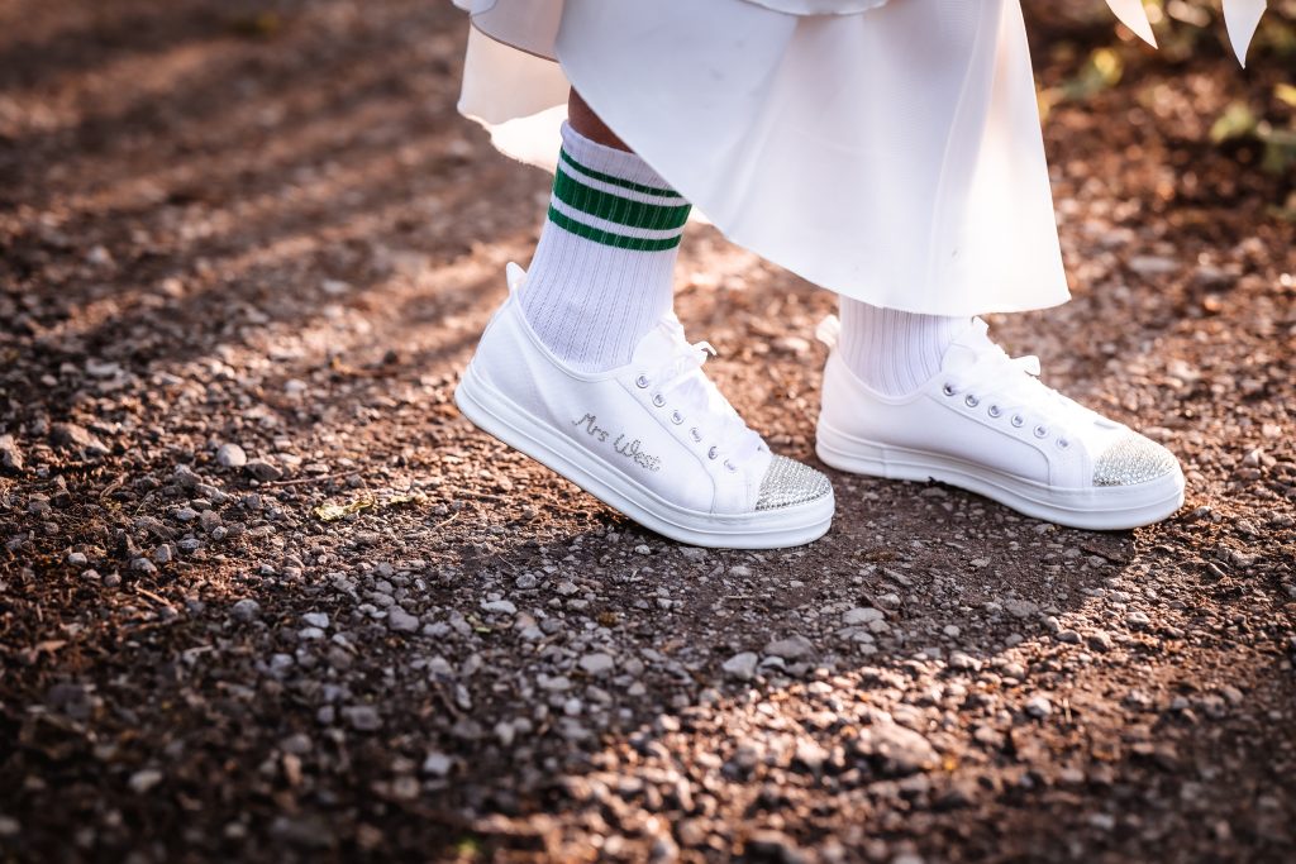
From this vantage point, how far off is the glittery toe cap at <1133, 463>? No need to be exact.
108 centimetres
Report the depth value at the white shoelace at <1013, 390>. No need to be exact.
110 centimetres
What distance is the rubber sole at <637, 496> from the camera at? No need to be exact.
105 centimetres
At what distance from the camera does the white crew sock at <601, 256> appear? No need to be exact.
101 centimetres
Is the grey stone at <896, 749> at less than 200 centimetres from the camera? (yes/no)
yes
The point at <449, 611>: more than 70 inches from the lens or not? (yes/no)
no
